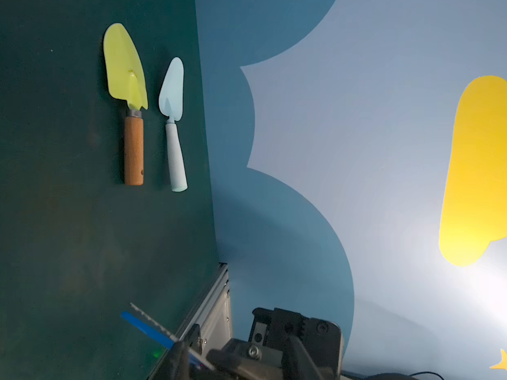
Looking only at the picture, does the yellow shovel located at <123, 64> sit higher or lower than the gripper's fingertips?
higher

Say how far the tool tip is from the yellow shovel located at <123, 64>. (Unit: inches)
approx. 13 in

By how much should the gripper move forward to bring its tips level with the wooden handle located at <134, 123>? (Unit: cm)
approx. 28 cm

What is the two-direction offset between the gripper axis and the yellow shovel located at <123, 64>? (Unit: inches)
5 in to the left, 3 in up

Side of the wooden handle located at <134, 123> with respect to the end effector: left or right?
left

